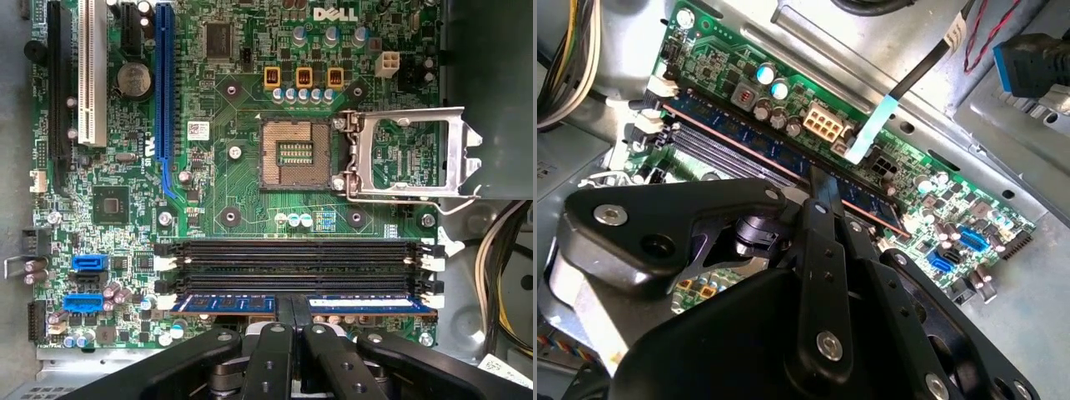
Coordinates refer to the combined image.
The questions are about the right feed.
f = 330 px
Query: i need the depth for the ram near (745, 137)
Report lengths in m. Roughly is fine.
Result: The ram near (745, 137) sits about 0.16 meters away.
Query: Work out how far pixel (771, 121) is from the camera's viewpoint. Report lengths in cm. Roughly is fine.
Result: Close to 16 centimeters.
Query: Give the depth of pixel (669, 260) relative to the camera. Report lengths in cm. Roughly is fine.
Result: That's 7 centimeters.
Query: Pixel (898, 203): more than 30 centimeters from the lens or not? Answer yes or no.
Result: no
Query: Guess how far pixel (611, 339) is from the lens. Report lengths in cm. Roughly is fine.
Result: About 6 centimeters.
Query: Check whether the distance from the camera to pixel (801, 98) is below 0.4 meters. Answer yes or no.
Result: yes
